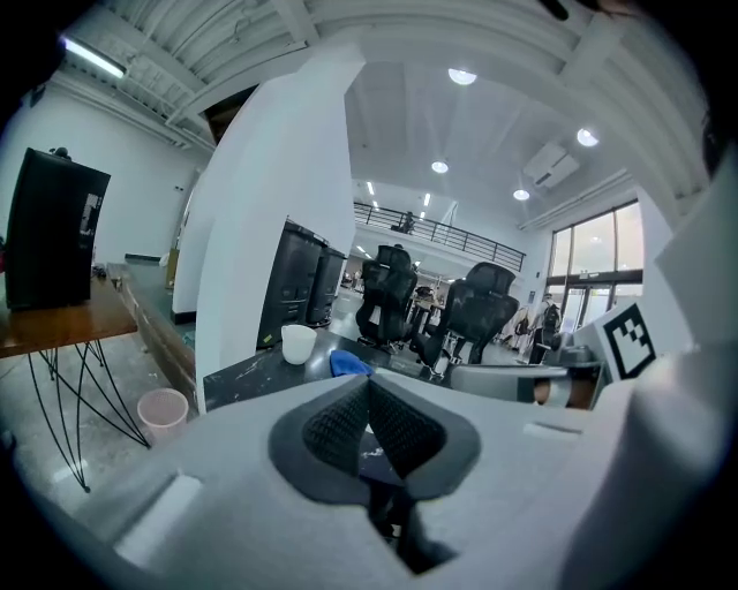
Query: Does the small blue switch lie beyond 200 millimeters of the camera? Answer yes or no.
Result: no small blue switch in this image
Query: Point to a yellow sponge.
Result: not in view
